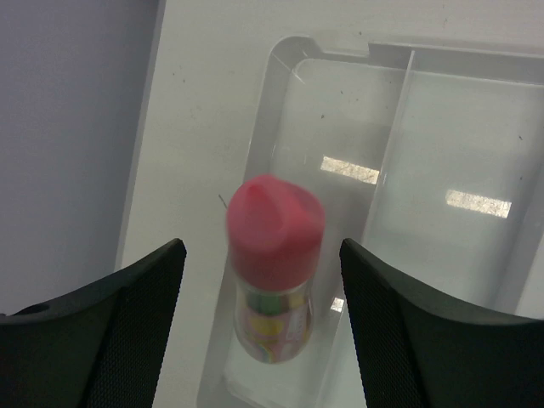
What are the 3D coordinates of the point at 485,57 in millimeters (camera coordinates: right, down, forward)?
(107, -77, 168)

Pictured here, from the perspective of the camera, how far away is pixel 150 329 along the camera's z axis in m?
0.109

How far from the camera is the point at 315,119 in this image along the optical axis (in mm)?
223

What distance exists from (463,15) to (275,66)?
0.112m

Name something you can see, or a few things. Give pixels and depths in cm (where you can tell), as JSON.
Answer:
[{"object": "pink-capped tube", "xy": [274, 230]}, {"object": "tray", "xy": [442, 127], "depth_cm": 19.5}]

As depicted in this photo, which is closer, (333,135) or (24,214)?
(333,135)

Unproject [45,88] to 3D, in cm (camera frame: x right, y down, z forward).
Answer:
(-17.2, -8.7, 24.3)

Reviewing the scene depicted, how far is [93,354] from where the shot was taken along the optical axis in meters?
0.077

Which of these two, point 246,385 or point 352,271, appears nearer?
point 352,271

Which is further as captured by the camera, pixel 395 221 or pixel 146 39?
pixel 146 39

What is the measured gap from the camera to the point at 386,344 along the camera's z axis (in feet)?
0.296

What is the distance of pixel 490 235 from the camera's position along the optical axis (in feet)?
0.618

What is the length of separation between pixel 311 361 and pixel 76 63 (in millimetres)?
289

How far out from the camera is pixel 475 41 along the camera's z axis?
0.613ft

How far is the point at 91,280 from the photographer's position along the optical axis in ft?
1.058

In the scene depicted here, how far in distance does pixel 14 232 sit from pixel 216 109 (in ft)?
0.591

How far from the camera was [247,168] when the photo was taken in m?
0.214

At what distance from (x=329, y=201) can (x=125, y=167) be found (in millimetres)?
203
